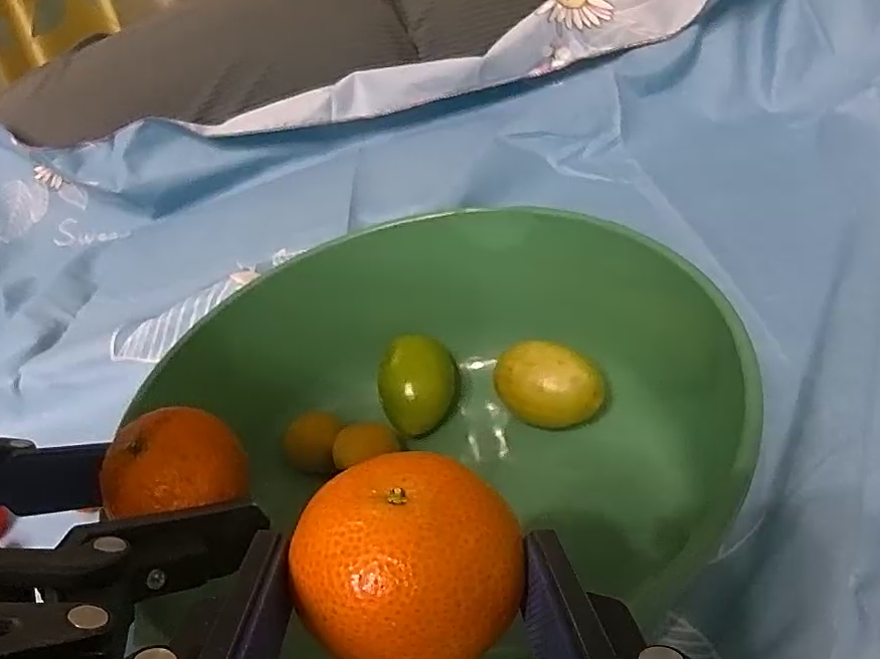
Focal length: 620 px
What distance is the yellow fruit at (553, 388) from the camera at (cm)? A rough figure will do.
I'd estimate 24 cm.
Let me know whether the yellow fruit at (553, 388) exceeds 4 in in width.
no
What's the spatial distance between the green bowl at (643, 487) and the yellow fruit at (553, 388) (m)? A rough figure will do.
Somewhere around 0.05 m.
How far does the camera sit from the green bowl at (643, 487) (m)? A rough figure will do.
0.21 m.
